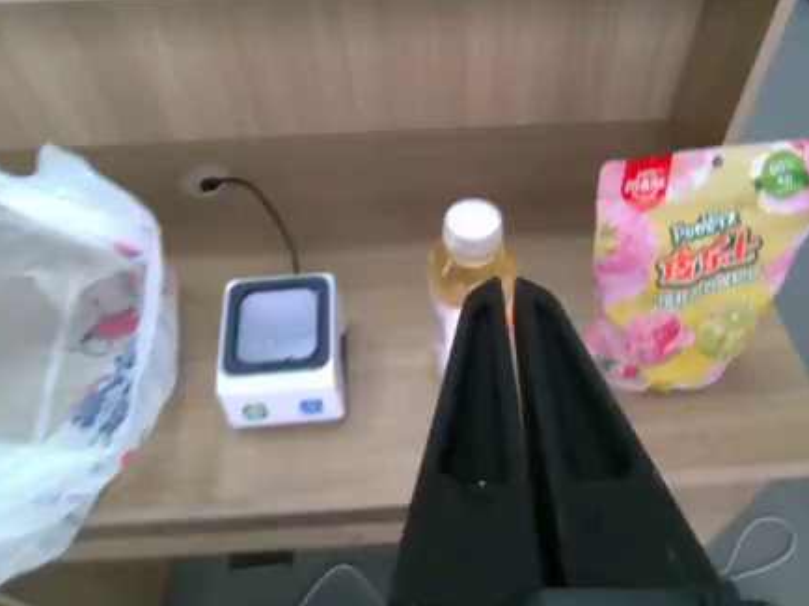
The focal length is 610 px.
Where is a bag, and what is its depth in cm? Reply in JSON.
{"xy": [19, 340], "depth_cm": 55.7}
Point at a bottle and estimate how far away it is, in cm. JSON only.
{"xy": [470, 258], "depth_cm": 40.6}
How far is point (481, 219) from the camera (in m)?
0.402
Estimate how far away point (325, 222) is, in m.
0.674
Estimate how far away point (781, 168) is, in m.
0.438
